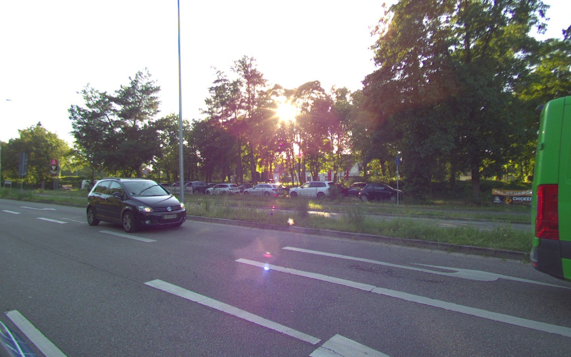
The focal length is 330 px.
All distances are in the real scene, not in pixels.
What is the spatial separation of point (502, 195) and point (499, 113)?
5.21 metres

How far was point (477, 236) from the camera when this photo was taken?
718cm

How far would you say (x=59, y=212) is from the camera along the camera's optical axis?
16.3 m

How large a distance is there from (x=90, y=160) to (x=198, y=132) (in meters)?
20.4

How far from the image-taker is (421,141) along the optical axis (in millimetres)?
22465

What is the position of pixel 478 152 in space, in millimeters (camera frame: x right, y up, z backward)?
(11881, 1577, -20708)

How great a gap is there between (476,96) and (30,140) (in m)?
78.6

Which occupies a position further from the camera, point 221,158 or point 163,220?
point 221,158

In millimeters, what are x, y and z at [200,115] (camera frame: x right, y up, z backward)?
(-14833, 10560, -56500)

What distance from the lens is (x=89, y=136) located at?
39581 mm

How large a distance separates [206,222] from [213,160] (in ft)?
144

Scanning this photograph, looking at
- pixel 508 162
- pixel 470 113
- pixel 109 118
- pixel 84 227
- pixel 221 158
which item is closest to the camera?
pixel 84 227

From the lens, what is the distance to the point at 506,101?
62.7 feet

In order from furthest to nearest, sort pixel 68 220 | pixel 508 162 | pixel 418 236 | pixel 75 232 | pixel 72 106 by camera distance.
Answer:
pixel 72 106, pixel 508 162, pixel 68 220, pixel 75 232, pixel 418 236

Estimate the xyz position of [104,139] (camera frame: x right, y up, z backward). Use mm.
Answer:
(-20588, 4242, -36446)

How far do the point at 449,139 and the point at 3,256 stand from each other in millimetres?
20760

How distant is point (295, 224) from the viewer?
9614 millimetres

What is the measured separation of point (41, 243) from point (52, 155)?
238 ft

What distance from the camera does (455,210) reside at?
20.0 metres

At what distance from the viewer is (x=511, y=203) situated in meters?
21.1

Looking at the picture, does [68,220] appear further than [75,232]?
Yes

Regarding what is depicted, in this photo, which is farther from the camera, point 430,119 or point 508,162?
point 508,162

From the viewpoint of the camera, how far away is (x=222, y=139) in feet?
159
